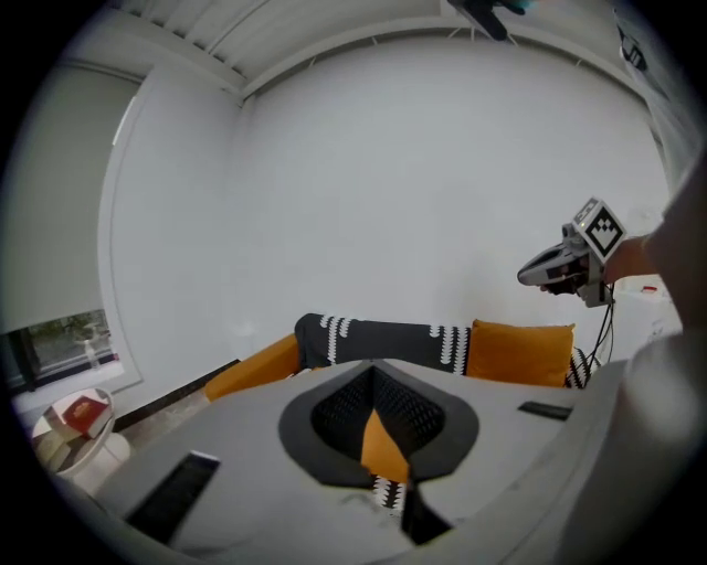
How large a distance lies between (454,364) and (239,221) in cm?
172.5

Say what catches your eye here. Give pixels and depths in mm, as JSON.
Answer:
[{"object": "black backrest", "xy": [381, 341], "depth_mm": 782}]

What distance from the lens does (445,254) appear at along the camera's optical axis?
0.72m

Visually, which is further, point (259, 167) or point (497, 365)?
point (259, 167)

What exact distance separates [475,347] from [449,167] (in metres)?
0.83

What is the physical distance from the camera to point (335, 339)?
853mm

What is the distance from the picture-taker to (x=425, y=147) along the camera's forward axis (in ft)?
2.23

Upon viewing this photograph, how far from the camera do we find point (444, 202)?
0.69 metres

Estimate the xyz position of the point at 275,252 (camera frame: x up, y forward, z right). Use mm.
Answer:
(173, 1026, -568)

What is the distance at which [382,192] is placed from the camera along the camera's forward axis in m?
0.78

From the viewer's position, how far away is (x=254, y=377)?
61.3 centimetres

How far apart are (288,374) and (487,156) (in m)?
1.55

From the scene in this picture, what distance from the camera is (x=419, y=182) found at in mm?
715

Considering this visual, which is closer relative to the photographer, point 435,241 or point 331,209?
point 435,241

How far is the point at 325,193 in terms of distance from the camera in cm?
87.3

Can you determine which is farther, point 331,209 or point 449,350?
point 331,209

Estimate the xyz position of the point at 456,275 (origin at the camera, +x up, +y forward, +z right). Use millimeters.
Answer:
(13, 710, 445)

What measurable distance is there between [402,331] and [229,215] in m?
1.61
